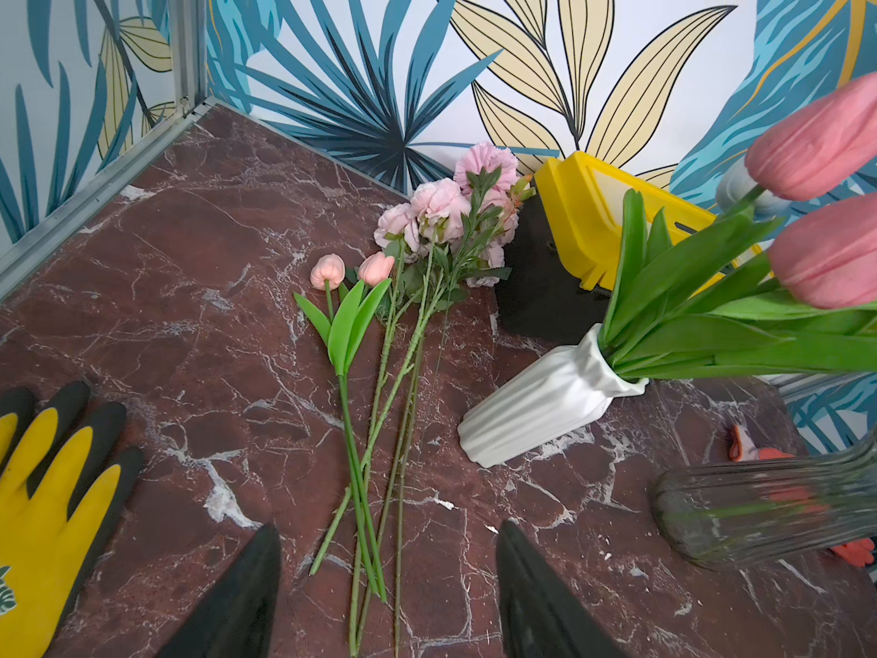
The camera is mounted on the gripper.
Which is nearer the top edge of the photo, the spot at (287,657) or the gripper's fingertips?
The gripper's fingertips
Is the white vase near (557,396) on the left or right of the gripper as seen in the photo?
Right
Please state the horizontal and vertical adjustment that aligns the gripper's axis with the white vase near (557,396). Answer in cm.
Right 13.4 cm / down 8.7 cm
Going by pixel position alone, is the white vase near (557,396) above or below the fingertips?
Above
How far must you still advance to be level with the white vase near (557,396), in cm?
~17.2 cm
